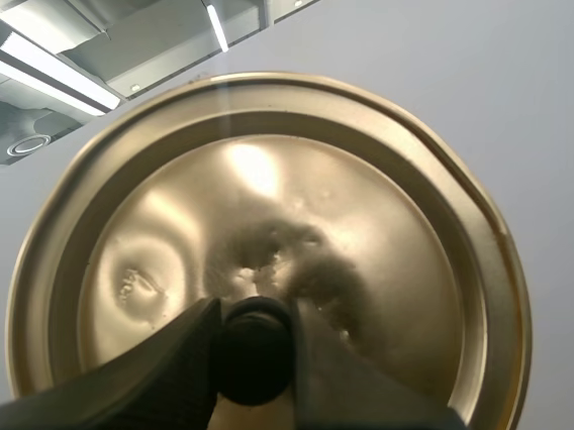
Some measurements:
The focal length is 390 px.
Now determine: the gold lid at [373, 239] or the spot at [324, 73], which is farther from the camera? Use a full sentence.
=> Between the gold lid at [373, 239] and the spot at [324, 73], the object deeper in the scene is the spot at [324, 73].
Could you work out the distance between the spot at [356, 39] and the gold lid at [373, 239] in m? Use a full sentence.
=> The distance from the spot at [356, 39] to the gold lid at [373, 239] is 0.26 m.
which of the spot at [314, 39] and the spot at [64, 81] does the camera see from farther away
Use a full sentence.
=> Between the spot at [314, 39] and the spot at [64, 81], the greater distance from the camera belongs to the spot at [64, 81].
